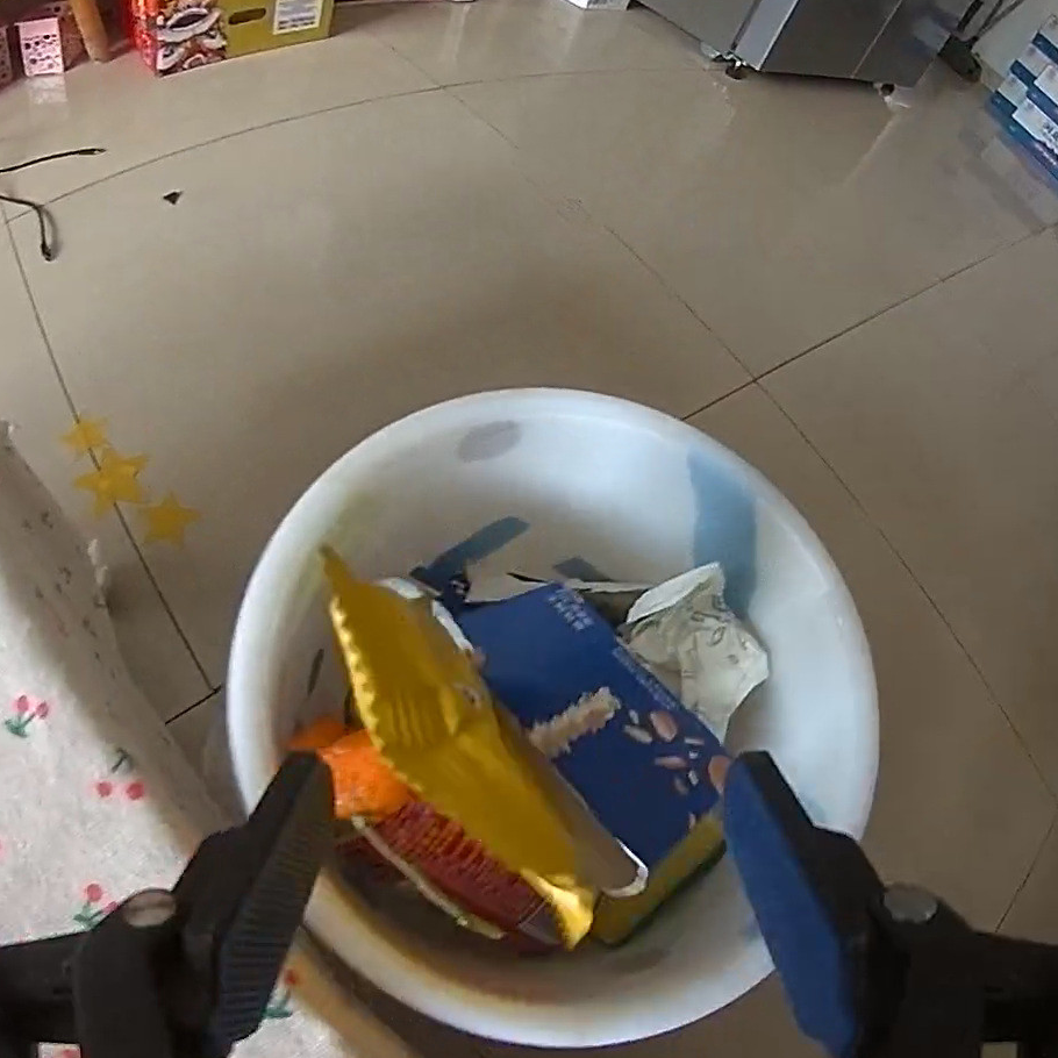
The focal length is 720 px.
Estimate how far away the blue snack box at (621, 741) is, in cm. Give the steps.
True span ≈ 9.1 cm
Endpoints: (492, 602), (695, 820)
Apparent span = √((695 − 492)² + (820 − 602)²) = 298 px
Depth = focal length × true span ÷ apparent span = 720 × 9.1 ÷ 298 = 22.0 cm
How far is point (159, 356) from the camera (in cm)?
52.7
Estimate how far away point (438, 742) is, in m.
0.146
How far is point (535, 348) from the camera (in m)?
0.634
